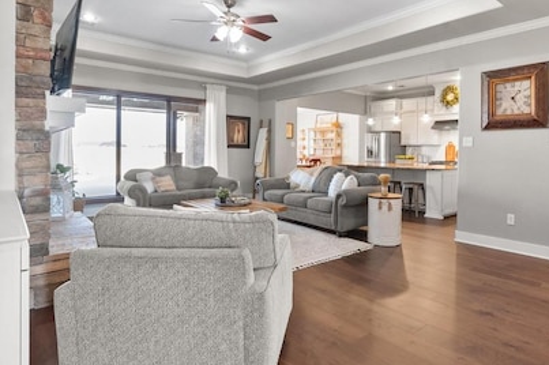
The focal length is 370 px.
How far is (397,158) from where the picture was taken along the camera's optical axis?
7940 millimetres

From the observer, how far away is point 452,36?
414 centimetres

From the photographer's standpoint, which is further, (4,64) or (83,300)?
(4,64)

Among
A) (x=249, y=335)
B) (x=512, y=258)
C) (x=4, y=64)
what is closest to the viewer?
(x=249, y=335)

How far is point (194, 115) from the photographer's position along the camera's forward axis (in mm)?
7419

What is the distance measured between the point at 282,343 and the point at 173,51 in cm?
520

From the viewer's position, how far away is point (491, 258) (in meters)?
3.78

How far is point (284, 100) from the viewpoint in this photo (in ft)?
24.6

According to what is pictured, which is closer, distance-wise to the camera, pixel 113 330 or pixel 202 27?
pixel 113 330

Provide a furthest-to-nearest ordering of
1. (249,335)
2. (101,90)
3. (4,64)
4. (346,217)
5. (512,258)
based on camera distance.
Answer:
(101,90) > (346,217) > (512,258) > (4,64) > (249,335)

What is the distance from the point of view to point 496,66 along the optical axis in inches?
156

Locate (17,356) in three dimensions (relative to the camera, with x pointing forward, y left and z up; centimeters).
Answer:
(120, 73, -50)

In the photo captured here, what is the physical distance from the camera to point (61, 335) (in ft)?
5.19

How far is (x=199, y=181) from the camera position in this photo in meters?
6.51

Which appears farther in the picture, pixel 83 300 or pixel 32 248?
pixel 32 248

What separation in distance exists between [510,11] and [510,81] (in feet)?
2.71

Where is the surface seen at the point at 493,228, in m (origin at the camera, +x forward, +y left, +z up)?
(4.15, -2.61, -0.54)

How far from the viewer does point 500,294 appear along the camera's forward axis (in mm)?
2820

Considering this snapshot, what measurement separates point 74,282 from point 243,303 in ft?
2.12

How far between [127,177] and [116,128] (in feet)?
3.79

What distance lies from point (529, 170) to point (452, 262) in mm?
1359

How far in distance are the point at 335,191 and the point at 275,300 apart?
3.22m

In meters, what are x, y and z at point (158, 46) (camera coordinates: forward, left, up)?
(5.95, 1.79, 2.16)
